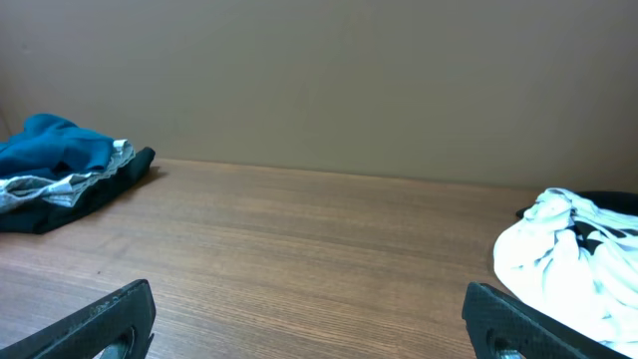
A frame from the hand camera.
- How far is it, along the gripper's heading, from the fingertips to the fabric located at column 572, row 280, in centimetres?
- 19.9 centimetres or so.
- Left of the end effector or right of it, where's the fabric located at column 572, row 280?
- Right.
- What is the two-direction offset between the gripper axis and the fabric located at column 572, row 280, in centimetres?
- You'd move 27.6 centimetres to the right and 17.2 centimetres down.
